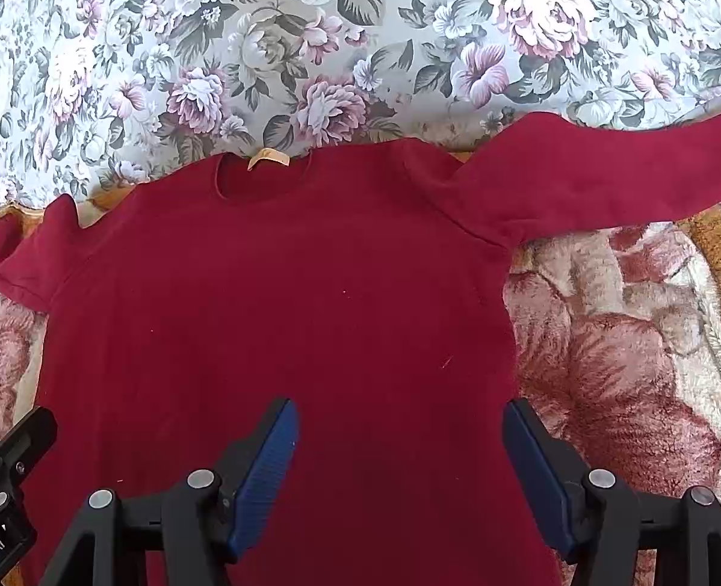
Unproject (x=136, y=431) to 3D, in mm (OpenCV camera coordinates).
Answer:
(-131, 77, 175)

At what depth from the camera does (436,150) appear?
317 millimetres

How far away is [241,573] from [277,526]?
3.1 cm

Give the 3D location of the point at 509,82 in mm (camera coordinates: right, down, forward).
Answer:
(141, -211, 303)

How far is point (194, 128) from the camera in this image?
1.188 ft

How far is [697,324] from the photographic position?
0.590 ft

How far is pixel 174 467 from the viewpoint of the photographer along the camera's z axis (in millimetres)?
160

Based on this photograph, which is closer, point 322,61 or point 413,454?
point 413,454

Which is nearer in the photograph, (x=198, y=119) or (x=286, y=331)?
(x=286, y=331)

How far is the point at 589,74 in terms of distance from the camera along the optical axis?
27.7 centimetres

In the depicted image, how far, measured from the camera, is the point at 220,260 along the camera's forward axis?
252 millimetres

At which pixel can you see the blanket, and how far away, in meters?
(661, 334), 0.178 meters

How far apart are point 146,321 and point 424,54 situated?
33.3cm

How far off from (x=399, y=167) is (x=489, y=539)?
0.868 feet

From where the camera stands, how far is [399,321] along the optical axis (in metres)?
0.201

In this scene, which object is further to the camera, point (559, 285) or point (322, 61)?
point (322, 61)

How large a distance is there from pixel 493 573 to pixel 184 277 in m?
0.259

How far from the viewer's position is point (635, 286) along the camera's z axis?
8.29 inches
